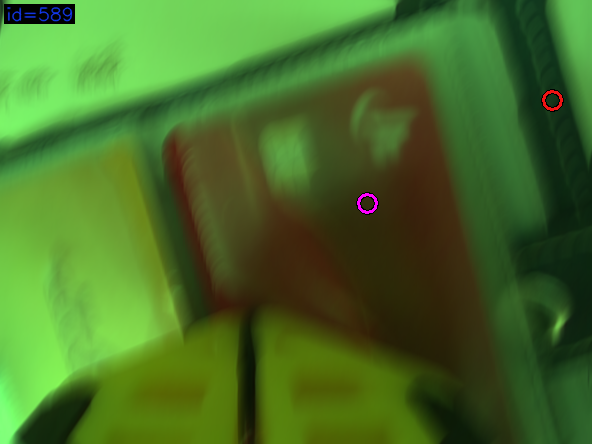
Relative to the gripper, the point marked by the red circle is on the right.
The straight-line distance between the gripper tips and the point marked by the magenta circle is 3.8 cm.
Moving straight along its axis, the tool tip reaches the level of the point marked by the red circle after 0.7 cm.
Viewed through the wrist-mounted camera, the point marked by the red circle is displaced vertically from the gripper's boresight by 4.9 cm up.
